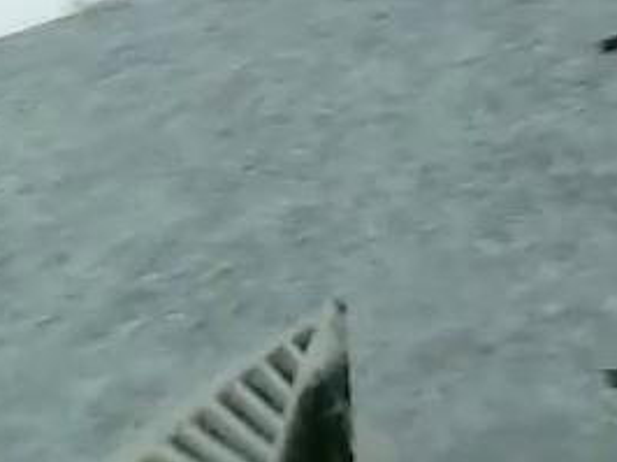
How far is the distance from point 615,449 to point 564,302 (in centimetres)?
4.8

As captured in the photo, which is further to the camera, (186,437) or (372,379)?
(372,379)

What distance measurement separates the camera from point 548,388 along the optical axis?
27.3 cm

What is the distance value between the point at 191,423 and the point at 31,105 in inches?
12.30

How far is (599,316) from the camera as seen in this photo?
11.26 inches

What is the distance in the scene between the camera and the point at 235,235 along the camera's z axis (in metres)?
0.335

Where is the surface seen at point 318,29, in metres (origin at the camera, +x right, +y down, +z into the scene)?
(0.004, -0.078, 0.403)

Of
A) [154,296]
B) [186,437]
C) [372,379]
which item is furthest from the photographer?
[154,296]

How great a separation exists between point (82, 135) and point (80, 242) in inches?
2.09

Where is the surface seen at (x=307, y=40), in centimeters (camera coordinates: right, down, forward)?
(-0.1, -7.3, 39.9)

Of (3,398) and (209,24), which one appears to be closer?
(3,398)

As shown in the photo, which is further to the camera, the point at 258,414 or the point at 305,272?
the point at 305,272

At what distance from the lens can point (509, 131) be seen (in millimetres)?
344

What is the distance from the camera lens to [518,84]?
0.360 m

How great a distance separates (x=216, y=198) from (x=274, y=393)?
24.2 centimetres

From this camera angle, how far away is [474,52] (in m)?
0.377

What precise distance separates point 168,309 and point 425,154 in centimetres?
9.5

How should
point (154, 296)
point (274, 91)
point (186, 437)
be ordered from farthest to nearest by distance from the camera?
1. point (274, 91)
2. point (154, 296)
3. point (186, 437)

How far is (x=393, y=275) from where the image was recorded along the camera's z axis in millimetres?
310

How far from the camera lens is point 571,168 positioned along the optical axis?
0.327 meters

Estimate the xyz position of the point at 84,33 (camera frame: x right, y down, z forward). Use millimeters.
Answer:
(-88, -78, 427)

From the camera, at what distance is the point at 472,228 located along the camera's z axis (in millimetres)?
317

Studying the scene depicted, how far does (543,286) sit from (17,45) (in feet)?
0.792
